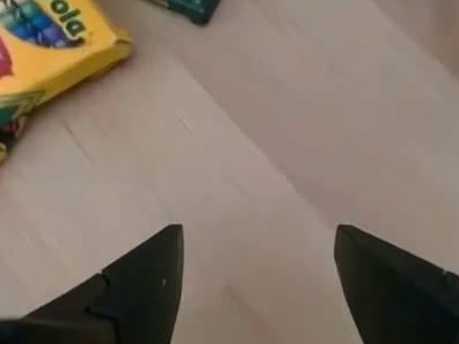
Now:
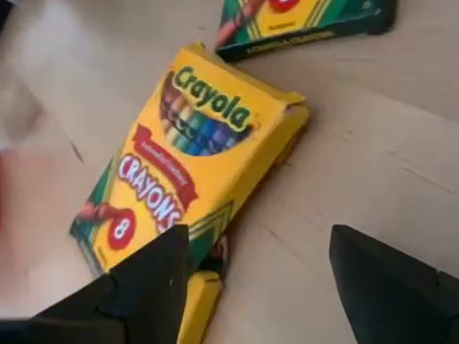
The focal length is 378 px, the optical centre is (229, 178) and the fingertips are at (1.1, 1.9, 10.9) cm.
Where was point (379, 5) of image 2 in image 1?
[204, 6]
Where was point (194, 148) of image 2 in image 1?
[21, 32]
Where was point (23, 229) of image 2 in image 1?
out of view
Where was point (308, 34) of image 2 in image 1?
out of view
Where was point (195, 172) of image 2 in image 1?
[15, 52]
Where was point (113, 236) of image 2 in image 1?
out of view
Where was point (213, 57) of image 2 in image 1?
out of view
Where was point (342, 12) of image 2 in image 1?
out of view
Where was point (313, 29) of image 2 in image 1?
out of view
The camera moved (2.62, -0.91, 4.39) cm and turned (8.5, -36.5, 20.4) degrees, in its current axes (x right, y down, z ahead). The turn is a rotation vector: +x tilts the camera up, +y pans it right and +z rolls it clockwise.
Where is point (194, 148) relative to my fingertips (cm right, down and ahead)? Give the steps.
Match in image 1: (21, 32)
Lens distortion: small
Without the rotation = (21, 32) rotated by (-8.5, 36.5, -20.4) degrees = (256, 137)
Parallax in x = 256 - 194 = 62 px
Pixels from centre = 256 - 229 = 27 px
Depth = (focal length × move right - pixels from centre × move ahead) / parallax = (378 × 2.62 - 27 × 4.39) / 62 = (990.36 - 118.53) / 62 = 871.83 / 62 = 14.1 cm
Right of the camera = (x - centre x) × depth / focal length = (194 - 229) × 14.1 / 378 = -1.3 cm
Down from the camera = (y - centre y) × depth / focal length = (148 - 178) × 14.1 / 378 = -1.1 cm
From the fingertips = (right, down, depth) - fingertips = (-1.3, -1.1, 14.1) - (1.1, 1.9, 10.9) = (-2.4, -3.0, 3.2) cm
Between the fingers? no
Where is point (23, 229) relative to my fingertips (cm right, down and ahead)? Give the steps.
Match in image 1: out of view, so can't triangulate
Depth by eye ≈ 26.8 cm
Right of the camera = (x - centre x) × depth / focal length = (23 - 229) × 26.8 / 378 = -14.6 cm
Down from the camera = (y - centre y) × depth / focal length = (229 - 178) × 26.8 / 378 = 3.6 cm
From the fingertips = (right, down, depth) - fingertips = (-14.6, 3.6, 26.8) - (1.1, 1.9, 10.9) = (-15.7, 1.7, 15.9) cm
Between the fingers? no
